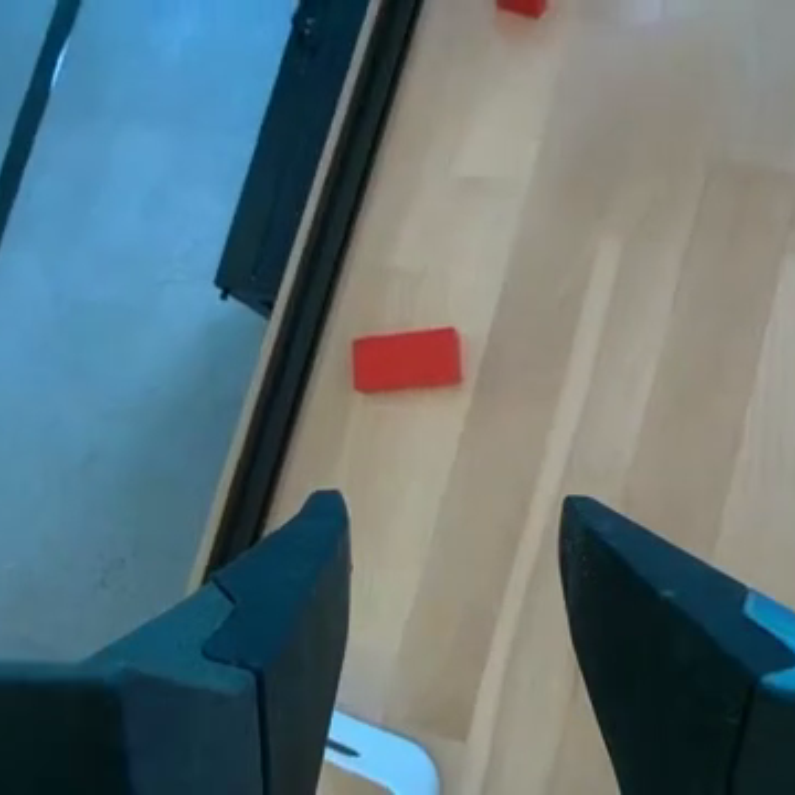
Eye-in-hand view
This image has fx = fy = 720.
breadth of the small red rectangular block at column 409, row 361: 3.2 cm
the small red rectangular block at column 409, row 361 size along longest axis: 6.1 cm
